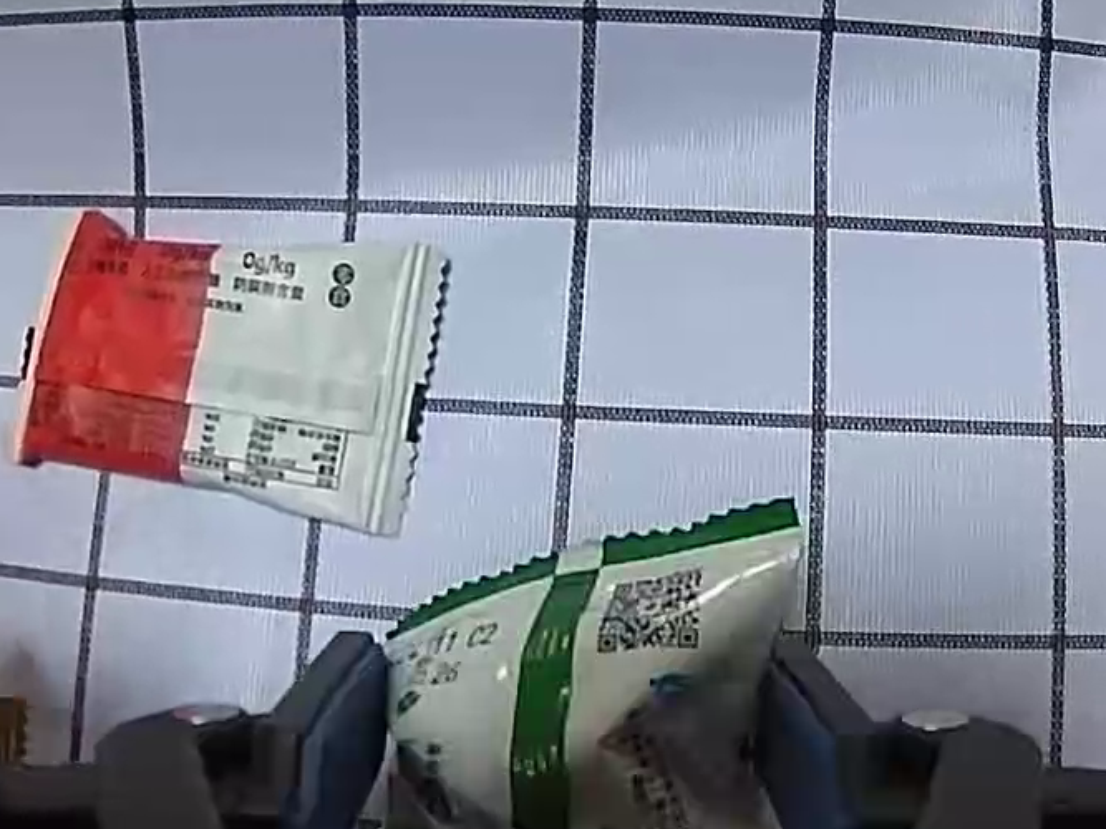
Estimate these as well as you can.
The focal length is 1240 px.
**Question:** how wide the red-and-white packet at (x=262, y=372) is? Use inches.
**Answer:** 1.6

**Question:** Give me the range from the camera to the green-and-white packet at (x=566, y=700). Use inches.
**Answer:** 5.0

